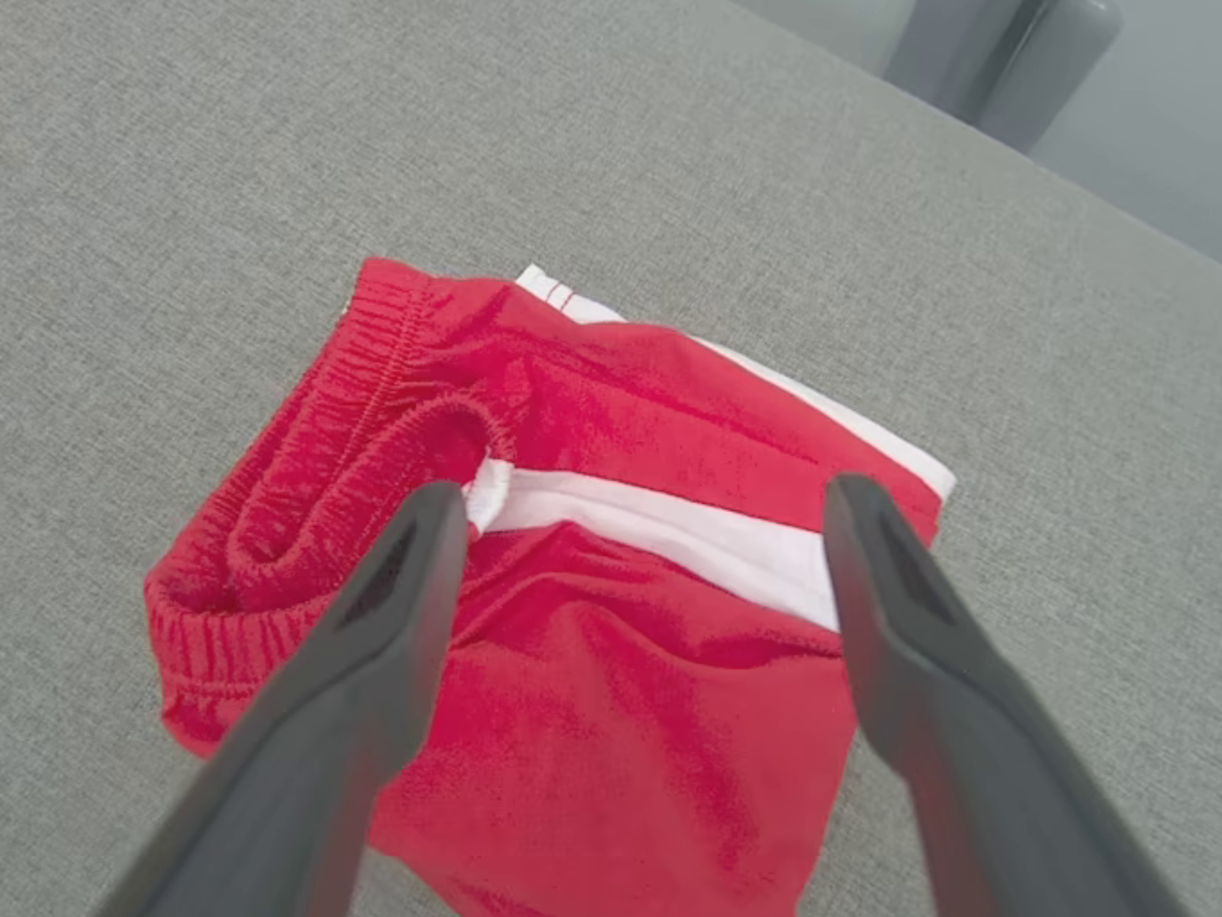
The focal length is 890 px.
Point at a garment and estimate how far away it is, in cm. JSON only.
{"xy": [603, 813], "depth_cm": 17.8}
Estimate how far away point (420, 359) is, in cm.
21.3
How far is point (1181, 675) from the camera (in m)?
0.244
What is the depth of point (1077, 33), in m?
0.508
